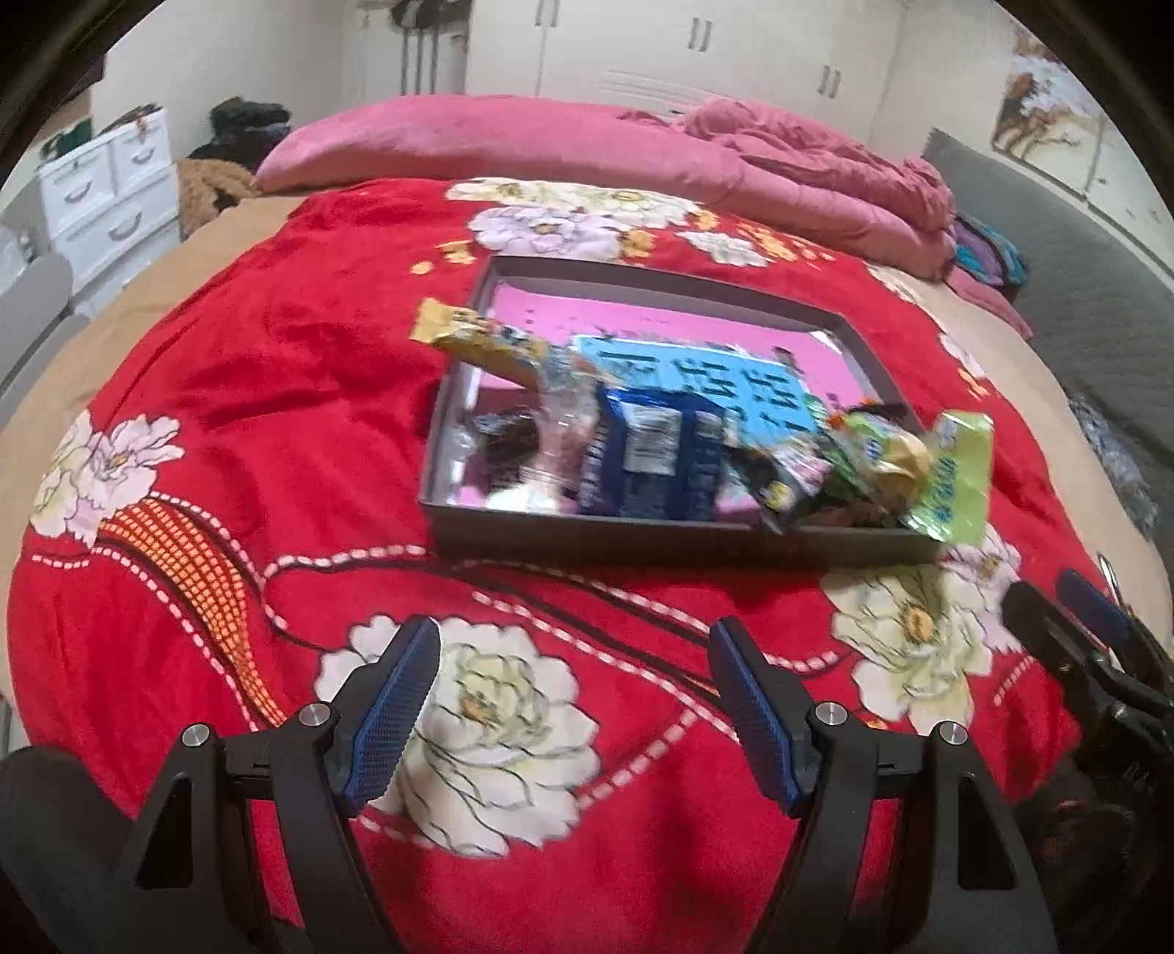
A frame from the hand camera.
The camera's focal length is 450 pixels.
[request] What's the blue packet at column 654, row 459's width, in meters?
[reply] I'd put it at 0.059 m.
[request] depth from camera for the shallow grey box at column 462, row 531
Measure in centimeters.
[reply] That's 17.3 cm.
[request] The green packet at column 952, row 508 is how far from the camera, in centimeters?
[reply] 18.1 cm, roughly.
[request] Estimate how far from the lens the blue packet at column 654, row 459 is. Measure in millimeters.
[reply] It's roughly 175 mm from the lens.
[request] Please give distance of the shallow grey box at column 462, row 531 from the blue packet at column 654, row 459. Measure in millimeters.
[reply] They're about 80 mm apart.
